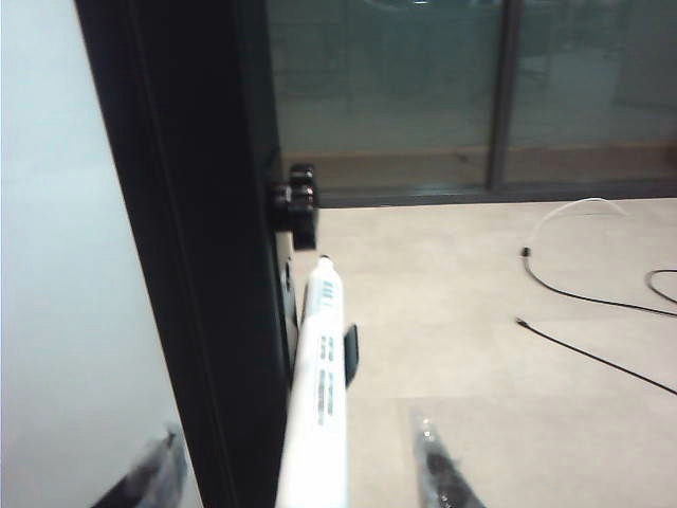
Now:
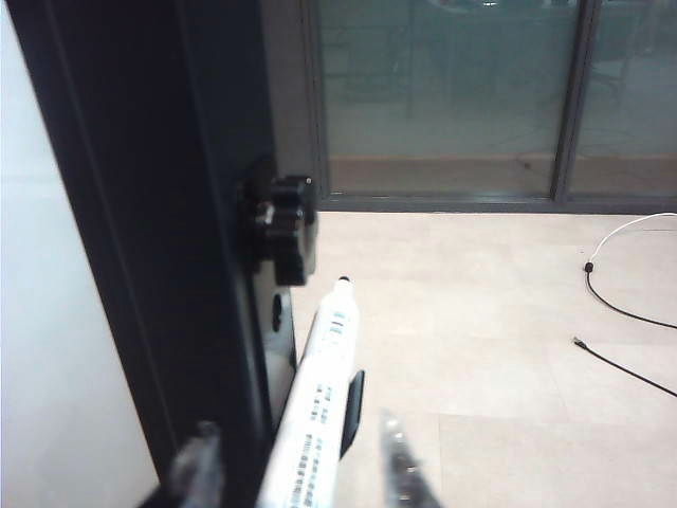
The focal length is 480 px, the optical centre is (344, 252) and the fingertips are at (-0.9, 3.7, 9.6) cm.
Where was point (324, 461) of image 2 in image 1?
[336, 388]
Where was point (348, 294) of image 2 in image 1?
[331, 268]
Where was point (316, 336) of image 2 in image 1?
[313, 299]
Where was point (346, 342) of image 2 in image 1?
[336, 304]
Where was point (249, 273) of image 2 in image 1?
[273, 241]
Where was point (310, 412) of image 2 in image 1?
[320, 353]
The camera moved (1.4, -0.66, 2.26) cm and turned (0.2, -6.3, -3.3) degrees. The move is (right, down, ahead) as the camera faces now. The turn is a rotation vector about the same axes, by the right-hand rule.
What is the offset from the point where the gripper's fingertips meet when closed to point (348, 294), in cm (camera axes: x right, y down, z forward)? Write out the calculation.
Same point in image 1: (331, 268)
Lens distortion: small
With the camera's turn undone = (331, 268) rotated by (-0.2, 6.3, 3.3) degrees = (383, 270)
Shift in x = 383 - 348 = 35 px
Pixels from centre = 383 - 344 = 39 px
Depth = (focal length * move right - pixels from centre * move ahead) / shift = (480 * 1.4 - 39 * 2.26) / 35 = (672 - 88.14) / 35 = 583.86 / 35 = 16.7 cm
Right of the camera = (x - centre x) * depth / focal length = (348 - 344) * 16.7 / 480 = 0.1 cm
Down from the camera = (y - centre y) * depth / focal length = (294 - 252) * 16.7 / 480 = 1.5 cm
Offset = (right, down, depth) - fingertips = (0.1, 1.5, 16.7) - (-0.9, 3.7, 9.6) = (1.0, -2.2, 7.1) cm
Would closing now pinch that exact spot? no
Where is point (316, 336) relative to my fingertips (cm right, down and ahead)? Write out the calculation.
Same point in image 1: (313, 299)
Lens distortion: small
With the camera's turn undone = (313, 299) rotated by (-0.2, 6.3, 3.3) degrees = (363, 300)
Shift in x = 363 - 316 = 47 px
Pixels from centre = 363 - 344 = 19 px
Depth = (focal length * move right - pixels from centre * move ahead) / shift = (480 * 1.4 - 19 * 2.26) / 47 = (672 - 42.94) / 47 = 629.06 / 47 = 13.4 cm
Right of the camera = (x - centre x) * depth / focal length = (316 - 344) * 13.4 / 480 = -0.8 cm
Down from the camera = (y - centre y) * depth / focal length = (336 - 252) * 13.4 / 480 = 2.3 cm
Offset = (right, down, depth) - fingertips = (-0.8, 2.3, 13.4) - (-0.9, 3.7, 9.6) = (0.1, -1.4, 3.8) cm
Would closing now pinch that exact spot? no
